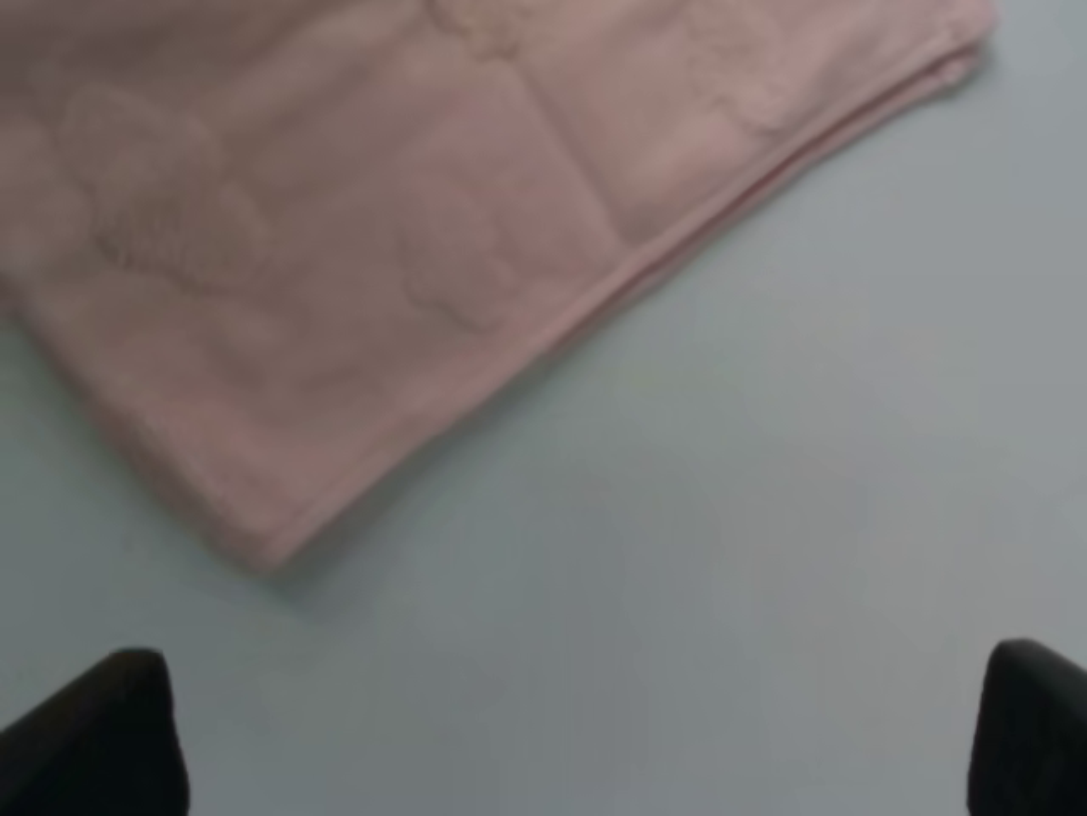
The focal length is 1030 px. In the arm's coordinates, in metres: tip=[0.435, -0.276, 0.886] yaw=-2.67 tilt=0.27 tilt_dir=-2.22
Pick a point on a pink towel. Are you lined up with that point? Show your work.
Pink towel: at (393, 255)
Spot straight below the gripper: (402, 387)
Error right in the picture ≈ -0.001 m
Error up in the picture ≈ 0.031 m
Picture right, in the arm's axes = (cos(yaw), sin(yaw)) = (cos(-2.67), sin(-2.67)) = (-0.891, -0.454)
Picture up, in the arm's axes = (-sin(yaw), cos(yaw)) = (0.454, -0.891)
Move = error right · picture right + error up · picture up = -0.001 · (-0.891, -0.454) + 0.031 · (0.454, -0.891) = (0.015, -0.027) m
Target = tip + move = (0.435, -0.276) + (0.015, -0.027) = (0.450, -0.303) m
Length of the move = √(0.015² + (-0.027)²) = 0.031 m
Lined up (within 0.02 m)? 0.031 ≥ 0.02, so no
